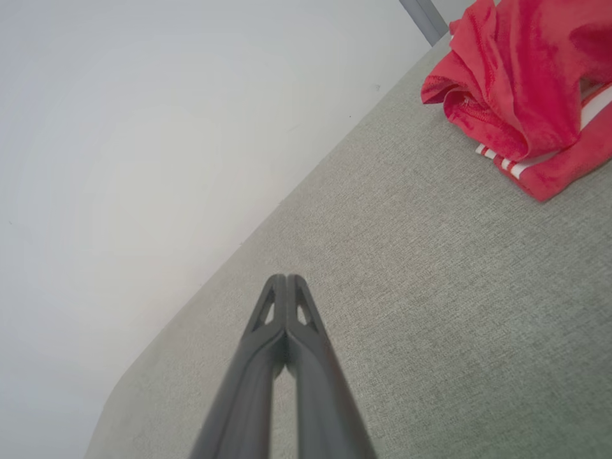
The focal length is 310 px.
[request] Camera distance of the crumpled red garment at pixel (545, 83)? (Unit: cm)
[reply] 17.1 centimeters.
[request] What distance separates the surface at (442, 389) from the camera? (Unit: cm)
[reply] 15.7 centimeters.
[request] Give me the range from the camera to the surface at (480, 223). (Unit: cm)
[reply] 18.7 centimeters.
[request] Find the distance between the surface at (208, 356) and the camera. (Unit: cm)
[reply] 33.8 centimeters.
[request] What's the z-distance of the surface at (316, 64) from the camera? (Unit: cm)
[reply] 51.6 centimeters.
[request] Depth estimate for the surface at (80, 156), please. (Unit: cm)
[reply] 49.9 centimeters.
